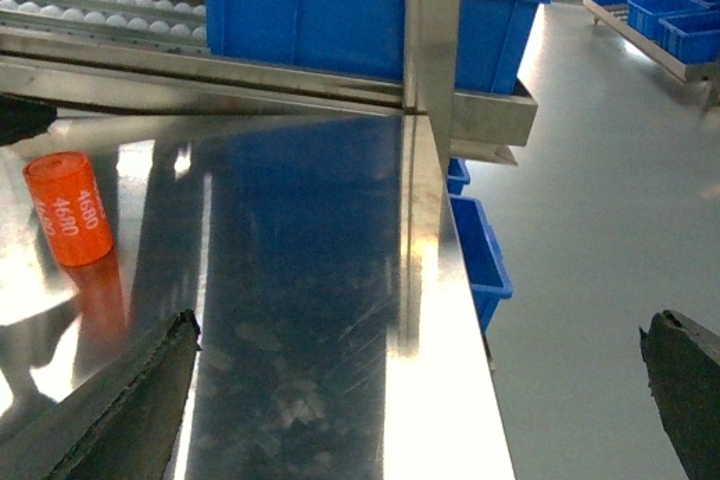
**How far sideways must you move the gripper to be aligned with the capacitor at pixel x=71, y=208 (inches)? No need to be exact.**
Left: 10 inches.

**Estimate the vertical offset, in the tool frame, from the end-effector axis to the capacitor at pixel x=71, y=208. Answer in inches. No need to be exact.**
Down: 6 inches.

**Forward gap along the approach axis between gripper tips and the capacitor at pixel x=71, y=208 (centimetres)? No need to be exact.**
29 centimetres.

